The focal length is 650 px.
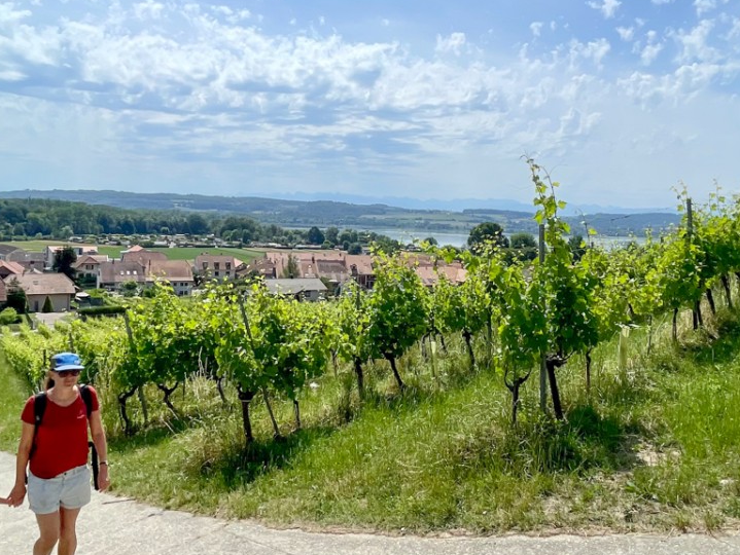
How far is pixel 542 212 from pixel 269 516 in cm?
475

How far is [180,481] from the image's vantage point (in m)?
8.88

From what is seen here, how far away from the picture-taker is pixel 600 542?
5.12 meters

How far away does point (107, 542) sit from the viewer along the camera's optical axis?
22.6ft

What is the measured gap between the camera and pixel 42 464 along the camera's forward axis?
16.8ft

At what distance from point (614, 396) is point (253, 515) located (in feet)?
15.0

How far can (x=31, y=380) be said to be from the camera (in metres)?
26.8

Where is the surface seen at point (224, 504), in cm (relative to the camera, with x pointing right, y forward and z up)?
(-166, 768, -260)

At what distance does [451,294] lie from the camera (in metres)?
13.1

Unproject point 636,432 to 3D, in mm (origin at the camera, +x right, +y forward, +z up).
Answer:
(2894, 7078, -1673)

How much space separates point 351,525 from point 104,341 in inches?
608

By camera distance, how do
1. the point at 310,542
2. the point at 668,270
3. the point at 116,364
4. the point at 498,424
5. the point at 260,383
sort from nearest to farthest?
the point at 310,542, the point at 498,424, the point at 260,383, the point at 668,270, the point at 116,364

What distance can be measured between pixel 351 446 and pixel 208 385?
30.3 ft

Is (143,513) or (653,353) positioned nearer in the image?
(143,513)

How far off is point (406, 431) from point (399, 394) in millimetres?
2447

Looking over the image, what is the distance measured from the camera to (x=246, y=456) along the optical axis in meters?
9.36

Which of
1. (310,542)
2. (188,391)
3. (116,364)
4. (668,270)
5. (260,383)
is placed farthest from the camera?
(188,391)

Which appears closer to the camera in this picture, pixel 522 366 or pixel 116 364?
pixel 522 366

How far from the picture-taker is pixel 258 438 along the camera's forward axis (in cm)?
1011

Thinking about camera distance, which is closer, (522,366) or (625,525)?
(625,525)

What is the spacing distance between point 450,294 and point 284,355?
451 centimetres

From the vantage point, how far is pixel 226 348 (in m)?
9.64

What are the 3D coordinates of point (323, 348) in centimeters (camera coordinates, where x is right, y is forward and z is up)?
(-74, 1065, -115)
